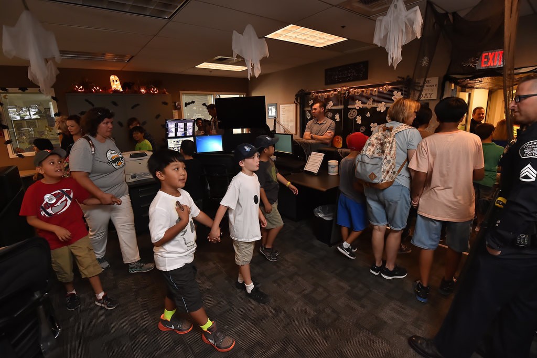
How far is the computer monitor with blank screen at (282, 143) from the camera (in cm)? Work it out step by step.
Edges: (283, 133), (284, 153)
Physical size ≈ 28.4 cm
Size in pixels = √((284 − 283)² + (153 − 133)²) = 20 px
Focal length ≈ 250 px
Distance = focal length × physical size / size in pixels = 250 × 28.4 / 20 = 355.0 cm
